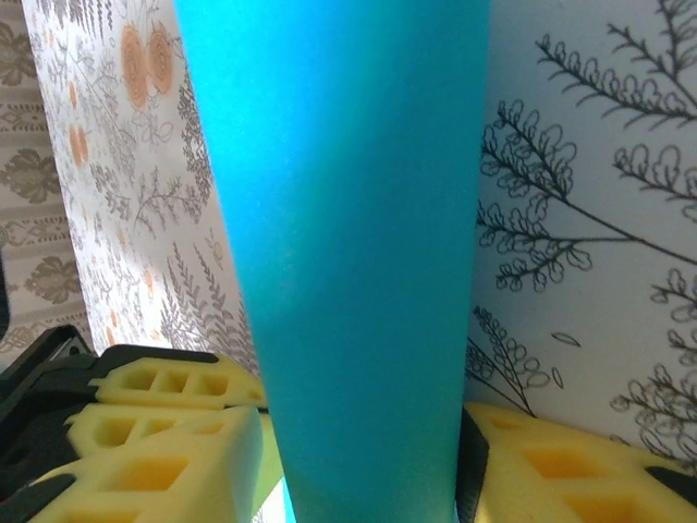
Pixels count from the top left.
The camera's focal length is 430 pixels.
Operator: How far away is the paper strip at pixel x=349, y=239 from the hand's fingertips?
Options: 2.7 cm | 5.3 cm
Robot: 5.3 cm
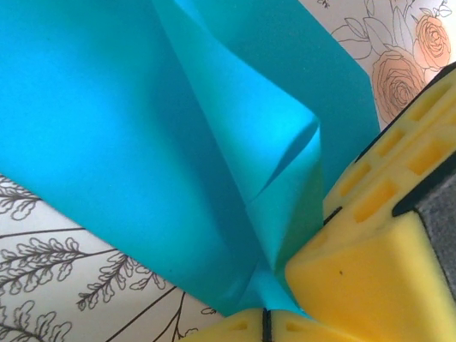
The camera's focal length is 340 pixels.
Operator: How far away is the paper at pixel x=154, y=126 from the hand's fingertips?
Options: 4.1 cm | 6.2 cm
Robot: 6.2 cm
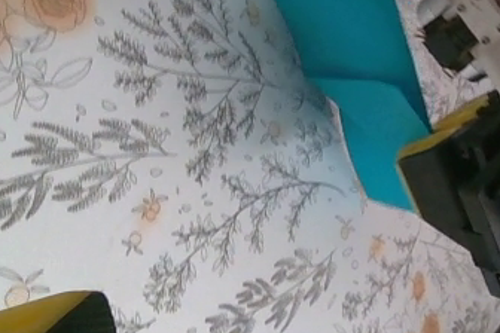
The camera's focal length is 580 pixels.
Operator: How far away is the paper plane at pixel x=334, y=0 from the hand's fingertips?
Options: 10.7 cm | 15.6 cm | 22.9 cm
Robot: 22.9 cm
